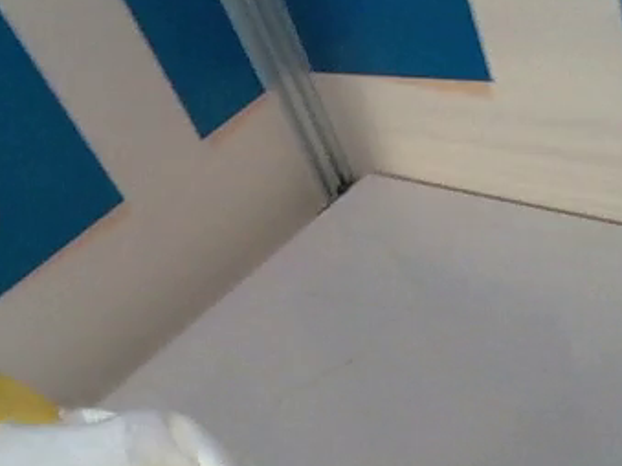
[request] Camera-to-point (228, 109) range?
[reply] About 31.4 inches
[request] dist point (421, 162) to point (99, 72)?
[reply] About 13.2 inches
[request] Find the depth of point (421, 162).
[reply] About 30.0 inches
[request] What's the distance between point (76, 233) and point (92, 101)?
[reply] About 5.2 inches
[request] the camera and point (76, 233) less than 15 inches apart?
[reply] No
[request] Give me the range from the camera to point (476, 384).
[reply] About 21.0 inches
